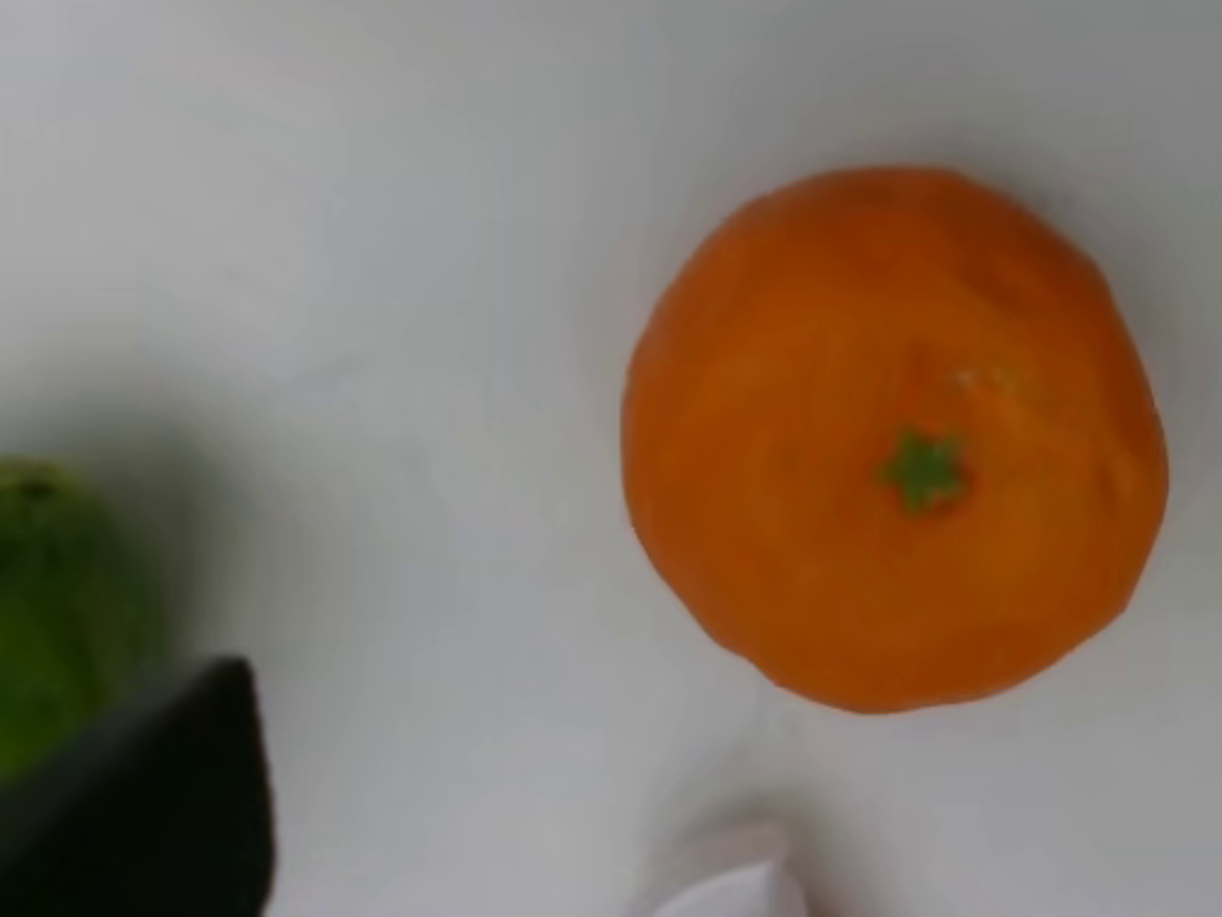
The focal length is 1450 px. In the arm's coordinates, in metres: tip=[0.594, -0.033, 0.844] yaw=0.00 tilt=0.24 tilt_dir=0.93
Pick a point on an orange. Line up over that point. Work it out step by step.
Orange: at (896, 439)
Going straight down, the gripper lands at: (729, 480)
Gap right in the picture ≈ 0.021 m
Gap up in the picture ≈ 0.006 m
Picture right, in the arm's axes = (cos(yaw), sin(yaw)) = (cos(0.00), sin(0.00)) = (1.000, 0.000)
Picture up, in the arm's axes = (-sin(yaw), cos(yaw)) = (0.000, 1.000)
Move = gap right × picture right + gap up × picture up = 0.021 × (1.000, 0.000) + 0.006 × (0.000, 1.000) = (0.021, 0.006) m
Goal = tip + move = (0.594, -0.033) + (0.021, 0.006) = (0.615, -0.027) m
Distance to move = √(0.021² + 0.006²) = 0.022 m
Already lined up (within 0.02 m)? 0.022 ≥ 0.02, so no
